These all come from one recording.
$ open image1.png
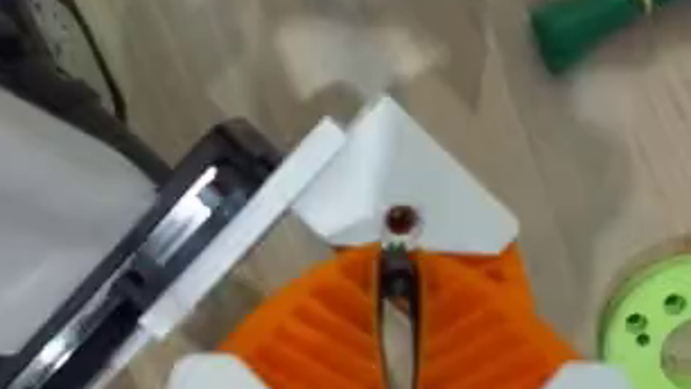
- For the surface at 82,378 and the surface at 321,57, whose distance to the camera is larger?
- the surface at 321,57
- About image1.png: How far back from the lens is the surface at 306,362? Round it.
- approx. 16cm
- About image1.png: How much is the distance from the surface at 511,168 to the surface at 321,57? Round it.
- approx. 10cm
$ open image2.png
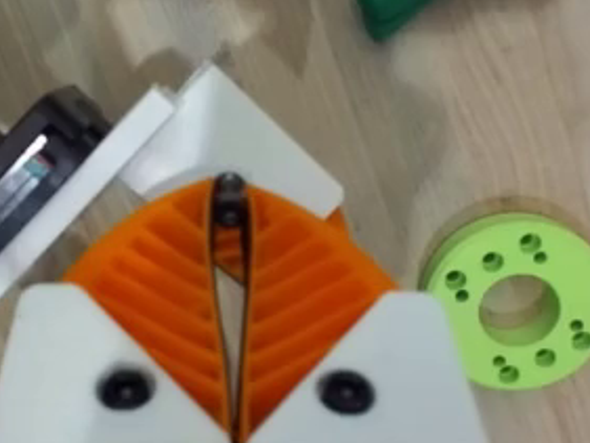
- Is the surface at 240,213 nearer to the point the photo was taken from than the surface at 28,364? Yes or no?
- no
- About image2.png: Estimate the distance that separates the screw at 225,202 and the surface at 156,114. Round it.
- approx. 3cm
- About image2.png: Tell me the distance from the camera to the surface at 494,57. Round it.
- approx. 37cm
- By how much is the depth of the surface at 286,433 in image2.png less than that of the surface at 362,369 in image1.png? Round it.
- 4cm
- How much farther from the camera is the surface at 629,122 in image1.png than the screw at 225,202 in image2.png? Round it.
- 19cm
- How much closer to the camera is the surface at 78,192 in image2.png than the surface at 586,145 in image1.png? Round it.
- 19cm
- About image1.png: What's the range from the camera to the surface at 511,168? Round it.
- approx. 39cm
